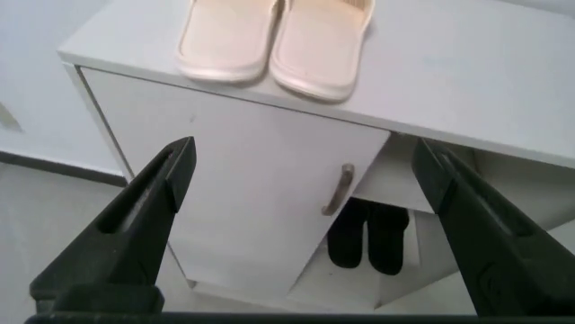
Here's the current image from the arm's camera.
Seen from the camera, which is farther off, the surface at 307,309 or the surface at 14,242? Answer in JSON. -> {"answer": "surface at 14,242"}
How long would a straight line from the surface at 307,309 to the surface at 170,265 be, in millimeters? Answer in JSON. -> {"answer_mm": 390}
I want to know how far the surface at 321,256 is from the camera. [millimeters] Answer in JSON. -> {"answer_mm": 737}
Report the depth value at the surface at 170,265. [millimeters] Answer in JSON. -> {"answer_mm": 796}
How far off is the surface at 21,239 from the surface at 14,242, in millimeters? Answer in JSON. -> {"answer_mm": 15}
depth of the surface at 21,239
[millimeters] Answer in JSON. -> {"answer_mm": 795}
